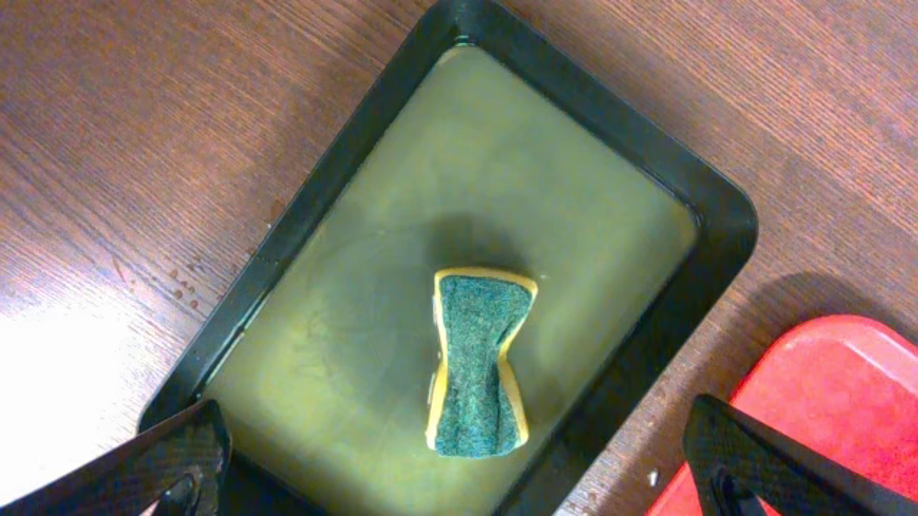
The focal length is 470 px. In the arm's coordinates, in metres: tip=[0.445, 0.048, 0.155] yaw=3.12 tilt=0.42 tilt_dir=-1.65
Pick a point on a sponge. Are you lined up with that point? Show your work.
Sponge: pixel (482, 357)
Going straight down, the gripper lands at: (450, 319)
Error right in the picture ≈ 0.016 m
Error up in the picture ≈ -0.019 m
Picture right, in the arm's axes = (cos(yaw), sin(yaw)) = (cos(3.12), sin(3.12)) = (-1.000, 0.022)
Picture up, in the arm's axes = (-sin(yaw), cos(yaw)) = (-0.022, -1.000)
Move = error right × picture right + error up × picture up = 0.016 × (-1.000, 0.022) + (-0.019) × (-0.022, -1.000) = (-0.016, 0.019) m
Goal = tip + move = (0.445, 0.048) + (-0.016, 0.019) = (0.429, 0.067) m
Distance to move = √((-0.016)² + 0.019²) = 0.025 m
Lined up (within 0.02 m)? 0.025 ≥ 0.02, so no
